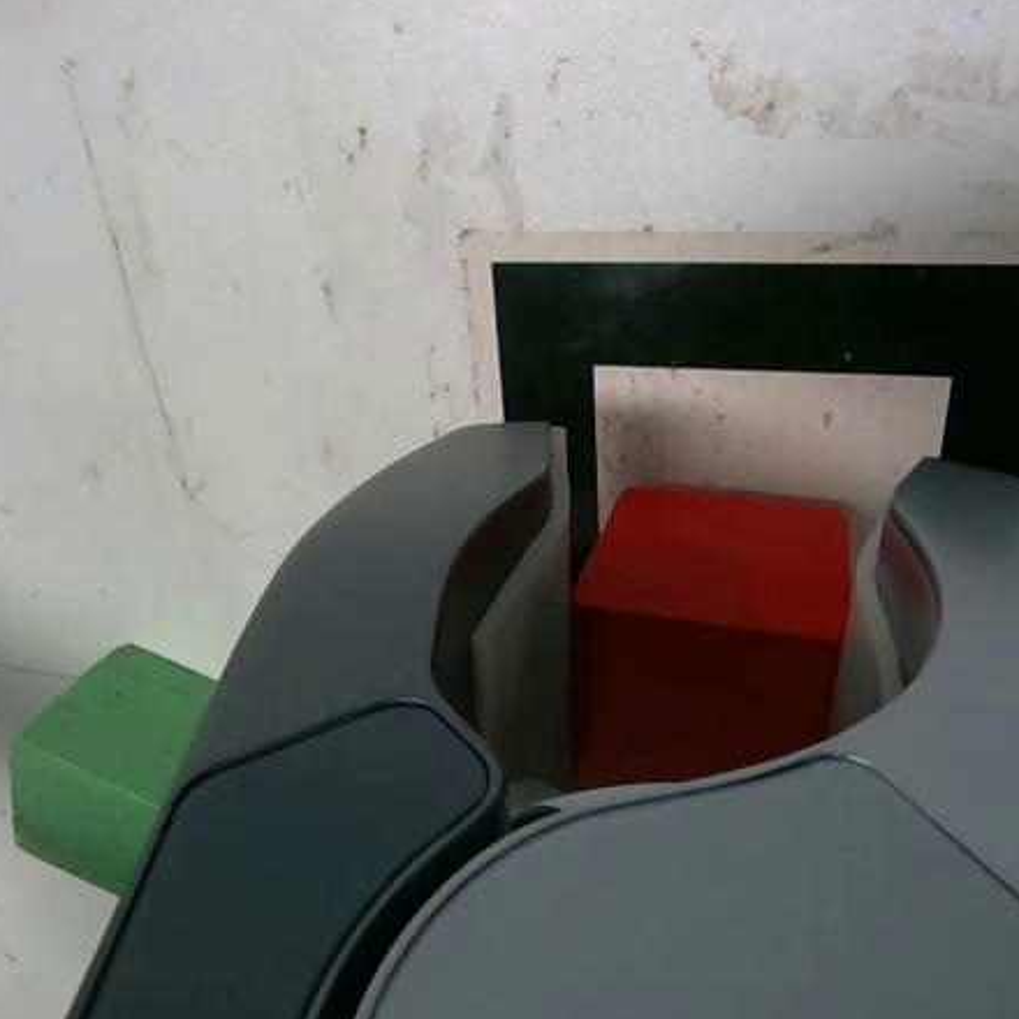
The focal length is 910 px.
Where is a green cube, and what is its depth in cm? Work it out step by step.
Location: (114, 763)
Edge pixels: (51, 865), (141, 650)
Size in pixels = √((141 − 51)² + (865 − 650)²) = 233 px
True size ≈ 5.5 cm
Depth = focal length × true size / size in pixels = 910 × 5.5 / 233 = 21.5 cm
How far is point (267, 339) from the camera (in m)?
0.180
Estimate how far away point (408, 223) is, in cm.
16.1
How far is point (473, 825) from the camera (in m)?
0.066
